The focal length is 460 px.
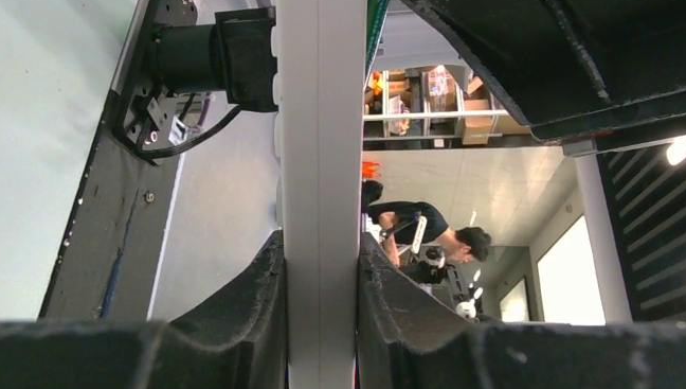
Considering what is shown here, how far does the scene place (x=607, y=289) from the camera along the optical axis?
3782mm

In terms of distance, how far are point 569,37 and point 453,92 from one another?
434.7 cm

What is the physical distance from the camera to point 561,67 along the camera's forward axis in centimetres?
12.3

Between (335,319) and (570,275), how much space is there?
4.868m

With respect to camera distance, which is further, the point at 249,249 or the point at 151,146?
the point at 249,249

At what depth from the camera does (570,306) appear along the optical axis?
434.6 centimetres

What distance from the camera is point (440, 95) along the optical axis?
13.960 feet

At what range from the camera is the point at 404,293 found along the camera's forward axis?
0.092 meters

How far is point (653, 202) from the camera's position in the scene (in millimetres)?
3455

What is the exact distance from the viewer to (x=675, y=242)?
3.199 metres

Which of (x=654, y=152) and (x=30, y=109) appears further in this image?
(x=654, y=152)

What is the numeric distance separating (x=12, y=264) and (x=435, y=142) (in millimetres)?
4335

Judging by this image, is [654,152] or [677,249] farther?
[654,152]

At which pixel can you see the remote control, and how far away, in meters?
[321,84], 0.099 meters

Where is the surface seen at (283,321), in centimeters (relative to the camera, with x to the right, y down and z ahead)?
(-1.4, 3.0, 10.9)

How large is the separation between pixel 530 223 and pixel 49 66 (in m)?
5.013

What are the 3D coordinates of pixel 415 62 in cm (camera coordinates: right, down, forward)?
(6.8, -12.5, 42.9)

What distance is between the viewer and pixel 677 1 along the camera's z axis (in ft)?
0.337
